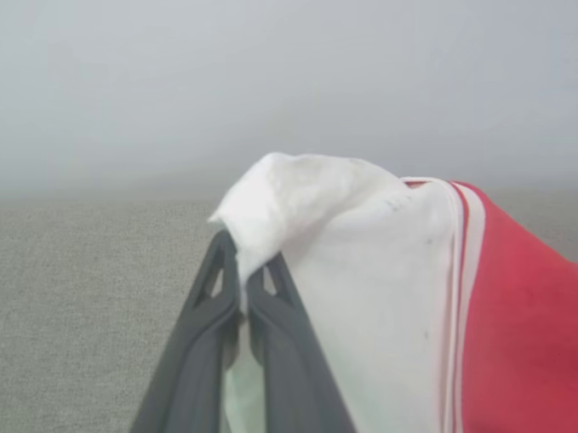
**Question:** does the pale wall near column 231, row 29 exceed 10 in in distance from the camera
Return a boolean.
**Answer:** true

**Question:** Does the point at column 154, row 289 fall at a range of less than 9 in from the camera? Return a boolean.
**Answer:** false

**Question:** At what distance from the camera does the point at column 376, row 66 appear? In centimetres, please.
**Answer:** Roughly 53.2 cm.

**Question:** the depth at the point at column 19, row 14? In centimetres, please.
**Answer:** Around 41.8 cm.

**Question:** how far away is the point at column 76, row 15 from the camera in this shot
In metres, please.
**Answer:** About 0.429 m from the camera.

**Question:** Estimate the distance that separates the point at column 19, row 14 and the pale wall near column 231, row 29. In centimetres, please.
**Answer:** Just about 22.9 cm.

